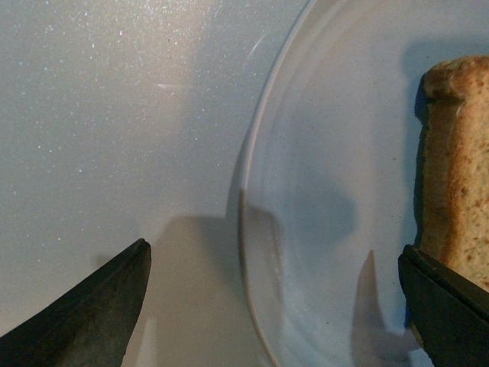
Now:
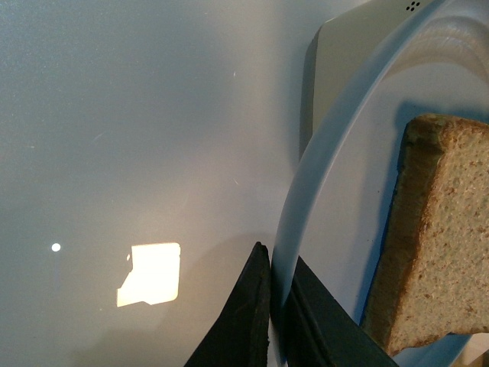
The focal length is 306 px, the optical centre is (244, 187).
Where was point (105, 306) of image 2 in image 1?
out of view
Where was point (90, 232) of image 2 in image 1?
out of view
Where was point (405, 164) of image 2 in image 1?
moved
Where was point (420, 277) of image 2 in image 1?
moved
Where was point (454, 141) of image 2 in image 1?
moved
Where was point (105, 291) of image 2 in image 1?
out of view
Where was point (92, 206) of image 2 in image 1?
out of view
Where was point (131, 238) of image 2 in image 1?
out of view
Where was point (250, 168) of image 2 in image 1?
out of view
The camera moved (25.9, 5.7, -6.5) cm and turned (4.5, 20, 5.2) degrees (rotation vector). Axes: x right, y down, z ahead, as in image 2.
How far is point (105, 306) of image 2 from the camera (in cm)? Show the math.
Match in image 1: out of view, so can't triangulate
Estimated depth ≈ 29.1 cm
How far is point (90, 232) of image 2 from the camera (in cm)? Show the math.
Match in image 1: out of view, so can't triangulate
Estimated depth ≈ 28.1 cm
